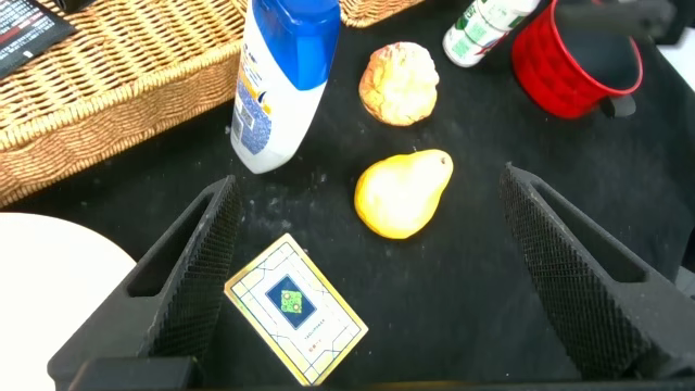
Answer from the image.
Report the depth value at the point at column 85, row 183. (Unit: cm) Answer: About 24.7 cm from the camera.
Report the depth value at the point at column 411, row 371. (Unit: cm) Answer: About 28.2 cm from the camera.
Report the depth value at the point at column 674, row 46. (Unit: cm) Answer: About 28.3 cm from the camera.
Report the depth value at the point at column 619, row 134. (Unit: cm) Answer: About 48.4 cm from the camera.
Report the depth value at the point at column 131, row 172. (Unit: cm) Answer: About 26.0 cm from the camera.
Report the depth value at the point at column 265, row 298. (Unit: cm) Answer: About 24.9 cm from the camera.
